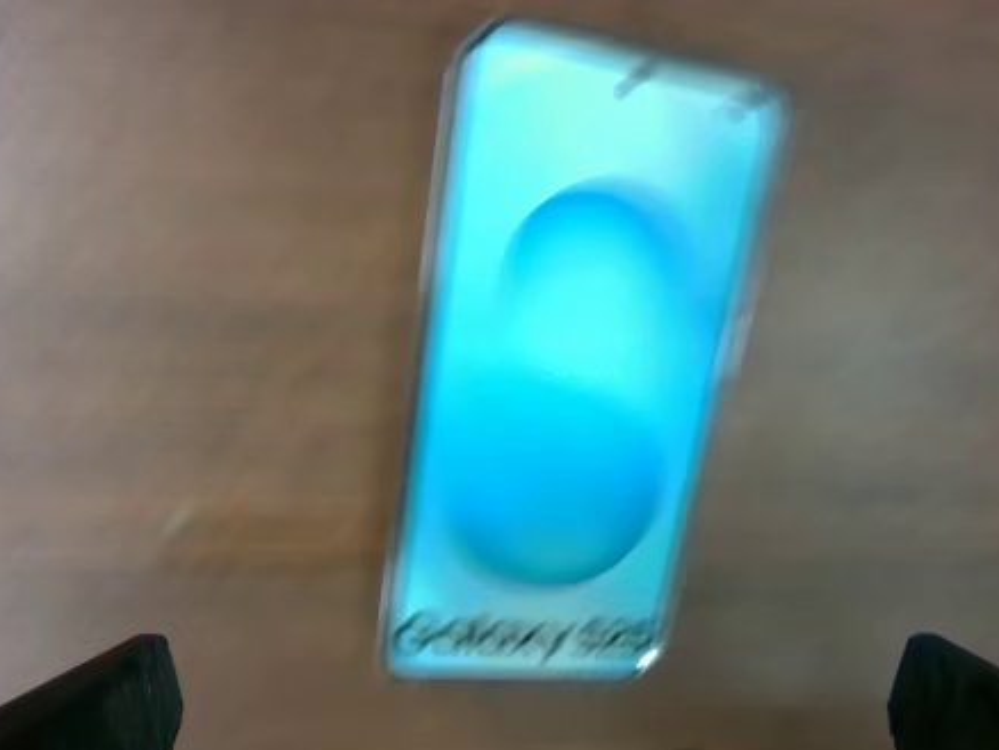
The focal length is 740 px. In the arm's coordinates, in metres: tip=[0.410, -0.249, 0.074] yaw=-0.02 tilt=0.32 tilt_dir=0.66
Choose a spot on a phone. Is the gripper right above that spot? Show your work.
Phone: pixel (610, 137)
Going straight down, the gripper lands at: (454, 477)
Error right in the picture ≈ 0.034 m
Error up in the picture ≈ 0.073 m
Picture right, in the arm's axes = (cos(yaw), sin(yaw)) = (cos(-0.02), sin(-0.02)) = (1.000, -0.020)
Picture up, in the arm's axes = (-sin(yaw), cos(yaw)) = (0.020, 1.000)
Move = error right × picture right + error up × picture up = 0.034 × (1.000, -0.020) + 0.073 × (0.020, 1.000) = (0.035, 0.072) m
New position = tip + move = (0.410, -0.249) + (0.035, 0.072) = (0.445, -0.177) m
Distance to move = √(0.035² + 0.072²) = 0.080 m
Lined up (within 0.02 m)? 0.080 ≥ 0.02, so no
